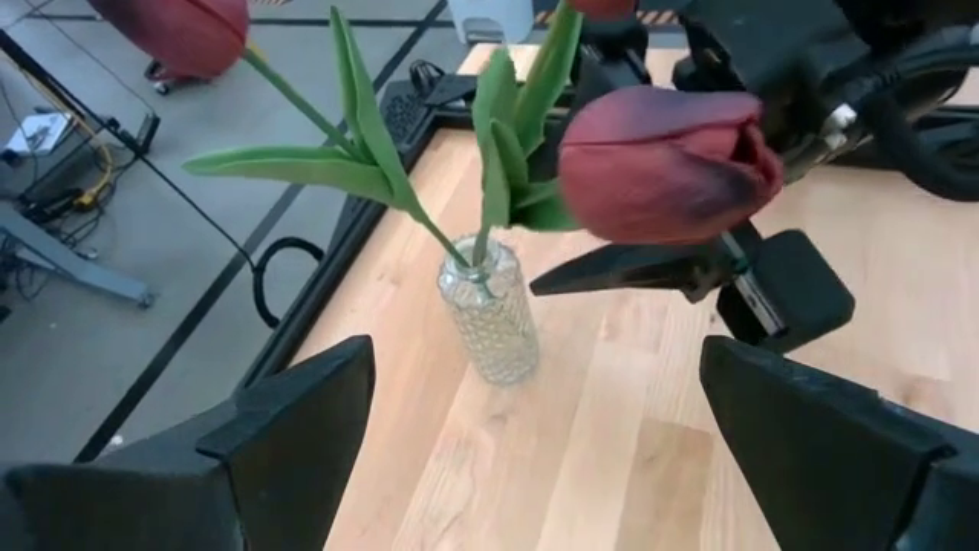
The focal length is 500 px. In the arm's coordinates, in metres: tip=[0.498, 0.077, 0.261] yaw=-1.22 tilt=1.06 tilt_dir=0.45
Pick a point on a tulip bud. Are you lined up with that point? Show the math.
Tulip bud: pixel (664, 161)
Where the gripper would land if lowered vertically: below the picture
Error right in the picture: about 0.028 m
Error up in the picture: about 0.023 m
Picture right, in the arm's axes = (cos(yaw), sin(yaw)) = (cos(-1.22), sin(-1.22)) = (0.344, -0.939)
Picture up, in the arm's axes = (-sin(yaw), cos(yaw)) = (0.939, 0.344)
Move = error right * picture right + error up * picture up = 0.028 * (0.344, -0.939) + 0.023 * (0.939, 0.344) = (0.031, -0.018) m
Target = tip + move = (0.498, 0.077) + (0.031, -0.018) = (0.529, 0.059) m
Distance to move = sqrt(0.031^2 + (-0.018)^2) = 0.036 m
Lined up (within 0.02 m)? 0.036 >= 0.02, so no
